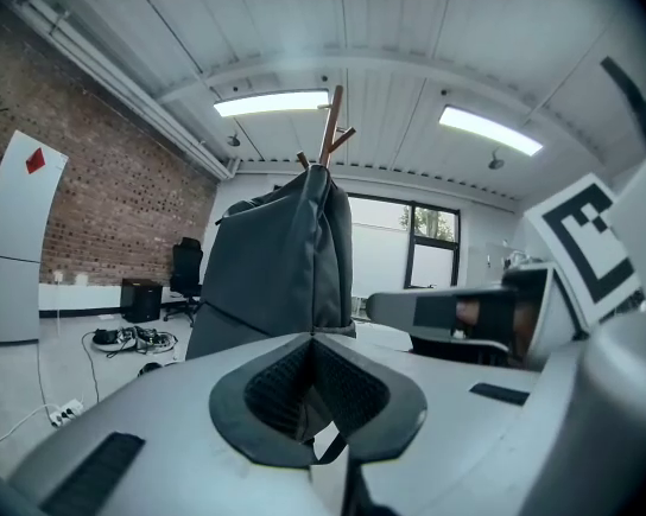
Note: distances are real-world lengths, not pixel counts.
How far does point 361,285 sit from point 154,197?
11.273 ft

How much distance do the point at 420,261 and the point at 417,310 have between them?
3160 millimetres

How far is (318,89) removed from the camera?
1130 mm

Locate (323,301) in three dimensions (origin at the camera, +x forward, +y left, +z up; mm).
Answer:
(198, -1, -49)

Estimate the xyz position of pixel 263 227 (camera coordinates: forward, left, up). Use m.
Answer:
(0.243, 0.085, 0.044)

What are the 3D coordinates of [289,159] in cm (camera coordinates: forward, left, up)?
(279.9, 56.5, 170.7)

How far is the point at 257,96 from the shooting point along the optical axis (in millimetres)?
1184

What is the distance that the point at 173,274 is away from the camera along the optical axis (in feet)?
6.658

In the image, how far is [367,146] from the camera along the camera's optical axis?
2209 millimetres

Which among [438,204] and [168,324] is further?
[438,204]

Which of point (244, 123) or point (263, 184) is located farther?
point (263, 184)

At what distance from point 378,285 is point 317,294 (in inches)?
113.28

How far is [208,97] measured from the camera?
144.0 cm

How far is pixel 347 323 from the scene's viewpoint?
8.65 inches

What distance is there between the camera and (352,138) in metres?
2.090

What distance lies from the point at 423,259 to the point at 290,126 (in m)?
2.869

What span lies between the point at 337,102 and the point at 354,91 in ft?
4.935

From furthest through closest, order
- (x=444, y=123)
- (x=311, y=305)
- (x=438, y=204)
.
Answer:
(x=438, y=204)
(x=444, y=123)
(x=311, y=305)

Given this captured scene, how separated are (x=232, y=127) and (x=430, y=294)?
3.036 meters

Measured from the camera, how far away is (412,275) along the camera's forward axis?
9.304ft

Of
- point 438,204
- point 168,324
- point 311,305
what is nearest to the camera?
point 311,305

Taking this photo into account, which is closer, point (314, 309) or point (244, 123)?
point (314, 309)

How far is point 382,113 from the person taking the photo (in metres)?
1.590
